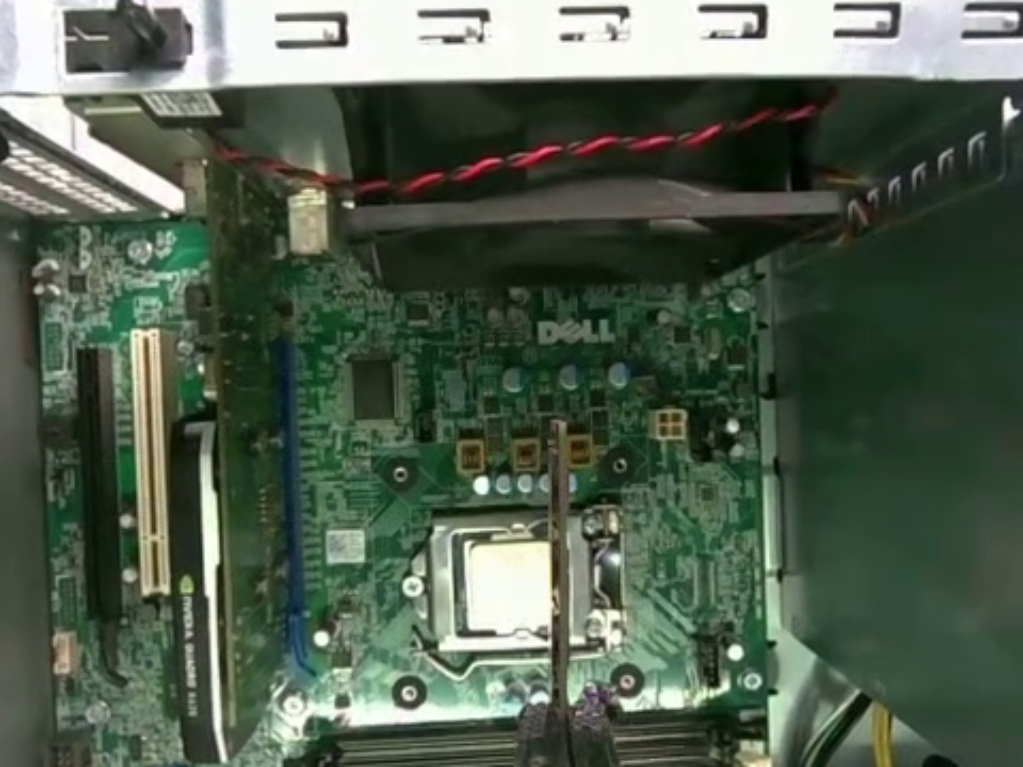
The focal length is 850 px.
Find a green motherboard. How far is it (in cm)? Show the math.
Position in the image: (378, 416)
Opposite edges: (48, 529), (760, 515)
Size in pixels = √((760 - 48)² + (529 - 515)²) = 712 px
Real size ≈ 24.4 cm
Distance = focal length × real size / size in pixels = 850 × 24.4 / 712 = 29.1 cm
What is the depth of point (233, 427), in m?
0.223
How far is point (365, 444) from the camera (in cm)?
28.9
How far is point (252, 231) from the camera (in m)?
0.247
